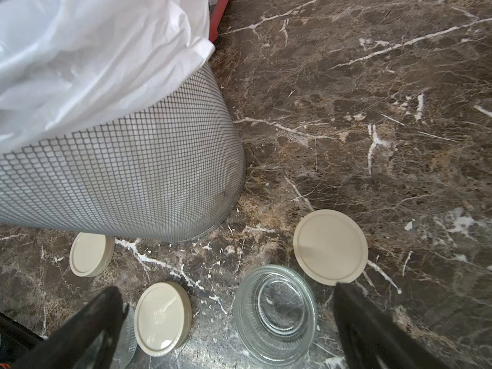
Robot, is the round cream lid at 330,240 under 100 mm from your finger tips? nope
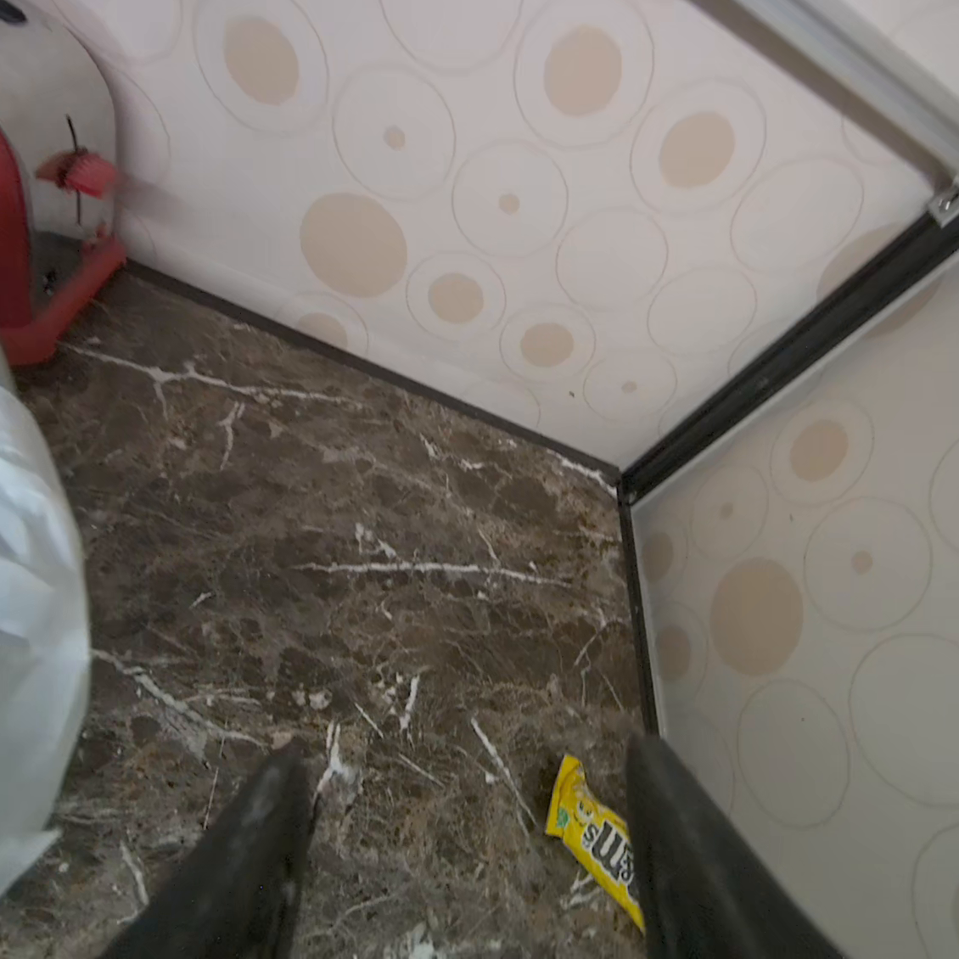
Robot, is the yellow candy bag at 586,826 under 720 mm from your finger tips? yep
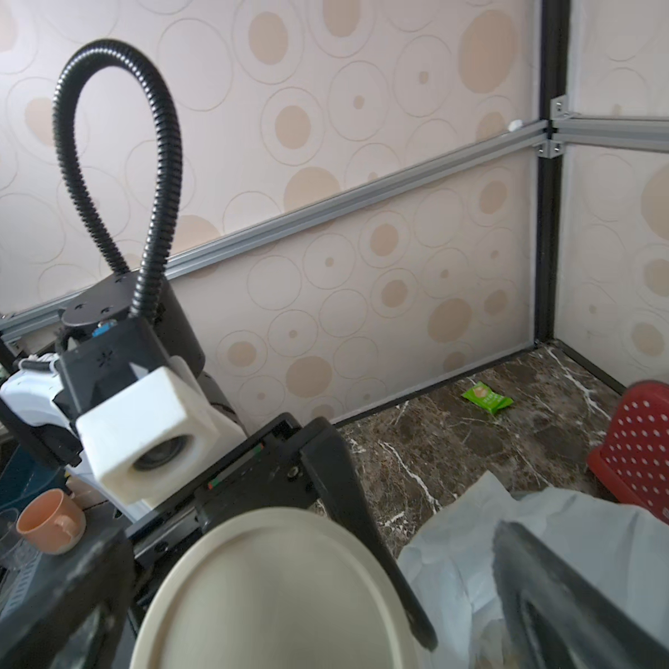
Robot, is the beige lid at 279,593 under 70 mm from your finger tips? yep
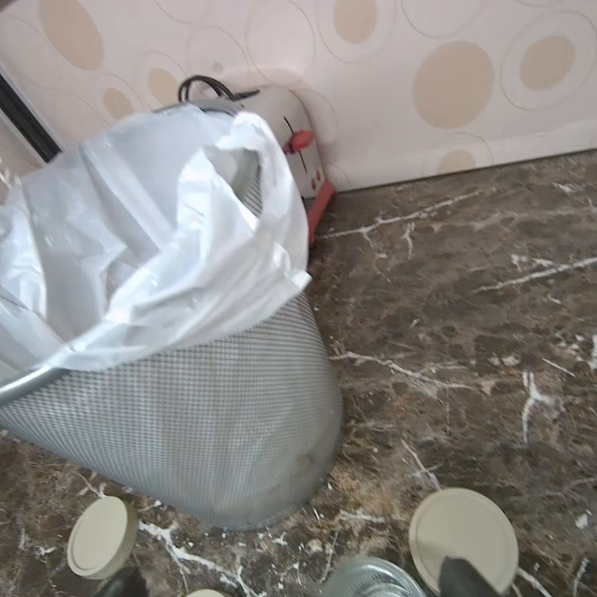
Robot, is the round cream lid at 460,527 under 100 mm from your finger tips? nope
